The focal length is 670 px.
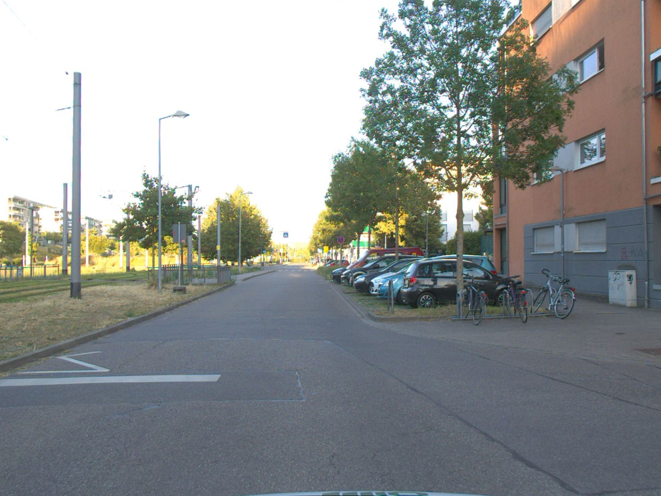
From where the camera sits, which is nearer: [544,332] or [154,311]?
[544,332]

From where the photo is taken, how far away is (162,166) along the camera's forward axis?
2852 centimetres

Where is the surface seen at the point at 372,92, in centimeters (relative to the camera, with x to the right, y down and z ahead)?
(115, -404, 1820)

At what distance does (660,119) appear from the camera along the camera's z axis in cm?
1856

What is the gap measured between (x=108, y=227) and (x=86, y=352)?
784 inches

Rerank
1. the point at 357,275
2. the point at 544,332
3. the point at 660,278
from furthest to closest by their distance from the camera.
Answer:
the point at 357,275, the point at 660,278, the point at 544,332

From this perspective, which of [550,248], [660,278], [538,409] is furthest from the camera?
[550,248]

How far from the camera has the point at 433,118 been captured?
20.1 metres

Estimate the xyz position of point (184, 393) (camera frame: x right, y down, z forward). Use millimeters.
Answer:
(-1714, 1621, 7846)

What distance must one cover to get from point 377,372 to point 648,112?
13.6 meters

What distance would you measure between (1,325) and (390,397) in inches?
433

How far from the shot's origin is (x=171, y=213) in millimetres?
30690

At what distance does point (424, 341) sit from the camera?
43.6 feet

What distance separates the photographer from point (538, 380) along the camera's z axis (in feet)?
29.1

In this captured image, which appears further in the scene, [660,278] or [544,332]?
[660,278]

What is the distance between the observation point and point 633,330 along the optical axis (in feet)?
45.9

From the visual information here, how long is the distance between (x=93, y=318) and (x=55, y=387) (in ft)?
30.7

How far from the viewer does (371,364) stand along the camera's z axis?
10287mm

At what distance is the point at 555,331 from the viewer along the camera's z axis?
47.0 feet

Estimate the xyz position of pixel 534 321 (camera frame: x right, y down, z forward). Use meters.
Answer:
(4.92, 1.69, 16.04)

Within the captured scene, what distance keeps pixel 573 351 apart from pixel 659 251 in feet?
27.6

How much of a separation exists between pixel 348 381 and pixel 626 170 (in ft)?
48.9

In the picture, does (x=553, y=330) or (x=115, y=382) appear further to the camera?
(x=553, y=330)
